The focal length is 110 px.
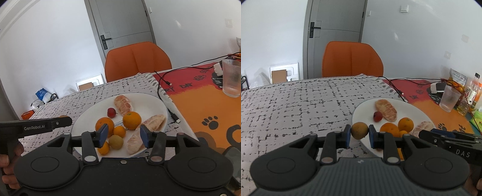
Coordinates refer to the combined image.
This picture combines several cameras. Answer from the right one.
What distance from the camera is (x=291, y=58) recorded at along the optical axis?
129.4 cm

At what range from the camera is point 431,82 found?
2.426 ft

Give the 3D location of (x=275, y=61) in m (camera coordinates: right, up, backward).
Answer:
(-1.205, 0.563, -1.181)

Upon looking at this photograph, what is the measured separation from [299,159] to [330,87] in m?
0.354

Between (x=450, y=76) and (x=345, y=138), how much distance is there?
0.791 metres

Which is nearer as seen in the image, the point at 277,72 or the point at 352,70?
the point at 352,70

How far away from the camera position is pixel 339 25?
1.342m

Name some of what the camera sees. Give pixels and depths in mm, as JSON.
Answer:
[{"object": "white plate", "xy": [361, 110], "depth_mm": 262}, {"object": "orange chair", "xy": [351, 60], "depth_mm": 774}, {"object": "small yellow-brown fruit", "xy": [359, 130], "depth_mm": 134}]

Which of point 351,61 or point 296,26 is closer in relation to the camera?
point 351,61

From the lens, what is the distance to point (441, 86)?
1.676ft

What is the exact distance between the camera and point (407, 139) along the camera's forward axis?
0.085 m

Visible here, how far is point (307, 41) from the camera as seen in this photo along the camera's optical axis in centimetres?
126.6

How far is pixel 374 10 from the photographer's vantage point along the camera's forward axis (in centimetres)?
115.8

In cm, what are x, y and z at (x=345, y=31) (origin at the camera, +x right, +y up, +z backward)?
(-22.7, 102.1, -142.9)

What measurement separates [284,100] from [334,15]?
152.5 cm

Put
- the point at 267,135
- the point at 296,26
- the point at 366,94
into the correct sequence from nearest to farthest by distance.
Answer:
the point at 267,135 < the point at 366,94 < the point at 296,26

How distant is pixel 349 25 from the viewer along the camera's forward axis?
140.3 cm

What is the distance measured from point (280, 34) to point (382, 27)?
1355 millimetres
